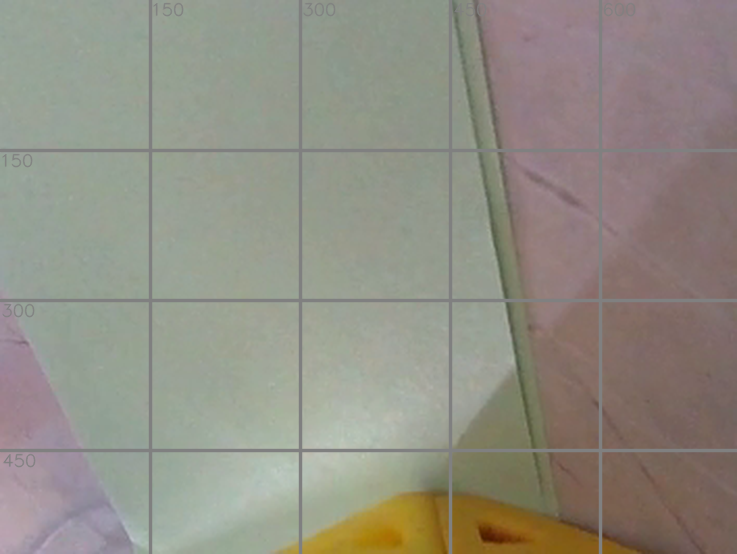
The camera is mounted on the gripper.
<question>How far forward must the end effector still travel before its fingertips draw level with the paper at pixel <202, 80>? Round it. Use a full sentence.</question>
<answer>The along-axis distance from the fingertips to the paper at pixel <202, 80> works out to 1 centimetre.</answer>
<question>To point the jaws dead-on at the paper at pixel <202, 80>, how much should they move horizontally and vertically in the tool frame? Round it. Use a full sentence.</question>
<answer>The horizontal and vertical correction to target the paper at pixel <202, 80> is 2 centimetres to the left and 5 centimetres up.</answer>
